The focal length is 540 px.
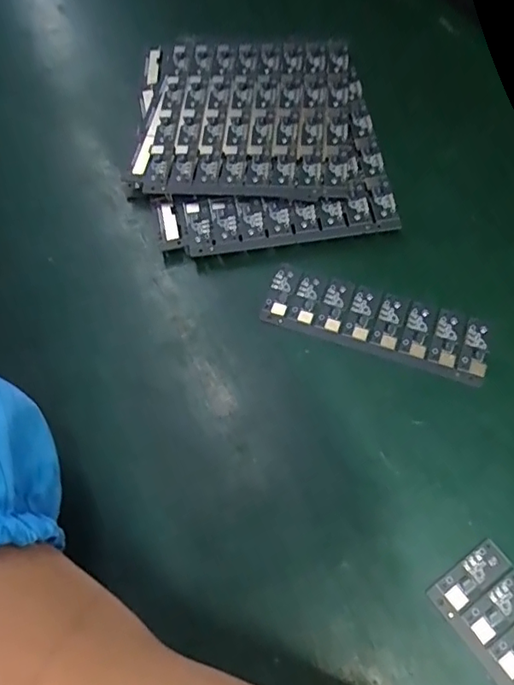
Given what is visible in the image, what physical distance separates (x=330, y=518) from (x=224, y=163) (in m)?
0.169

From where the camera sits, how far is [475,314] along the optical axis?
23.0cm

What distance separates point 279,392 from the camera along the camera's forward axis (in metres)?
0.222

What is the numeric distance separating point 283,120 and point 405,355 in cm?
13.4

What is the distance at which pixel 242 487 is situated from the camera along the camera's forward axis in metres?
0.206

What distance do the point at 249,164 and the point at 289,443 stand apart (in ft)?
0.443

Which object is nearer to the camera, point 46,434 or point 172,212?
point 46,434

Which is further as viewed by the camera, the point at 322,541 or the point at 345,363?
the point at 345,363

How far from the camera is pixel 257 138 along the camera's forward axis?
0.871 ft

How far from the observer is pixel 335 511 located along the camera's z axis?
0.666 feet

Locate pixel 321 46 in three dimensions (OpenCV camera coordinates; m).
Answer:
(0.035, -0.161, 0.293)

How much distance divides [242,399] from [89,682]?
11.6 centimetres

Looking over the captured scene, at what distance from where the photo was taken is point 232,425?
0.217 meters

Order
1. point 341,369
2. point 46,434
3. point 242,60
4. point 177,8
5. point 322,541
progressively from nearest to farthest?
point 46,434, point 322,541, point 341,369, point 242,60, point 177,8

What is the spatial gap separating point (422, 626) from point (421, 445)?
0.063m

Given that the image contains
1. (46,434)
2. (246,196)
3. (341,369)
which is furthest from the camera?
(246,196)

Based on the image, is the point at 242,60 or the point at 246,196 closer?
the point at 246,196

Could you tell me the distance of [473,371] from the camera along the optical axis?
0.219m

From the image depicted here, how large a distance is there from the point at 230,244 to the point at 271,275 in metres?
0.024

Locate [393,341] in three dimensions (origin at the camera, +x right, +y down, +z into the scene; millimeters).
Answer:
(58, -1, 228)

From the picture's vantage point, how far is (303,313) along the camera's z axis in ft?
0.772

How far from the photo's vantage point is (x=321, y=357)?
0.748ft

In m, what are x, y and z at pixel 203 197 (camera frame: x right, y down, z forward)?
(-0.025, -0.069, 0.256)
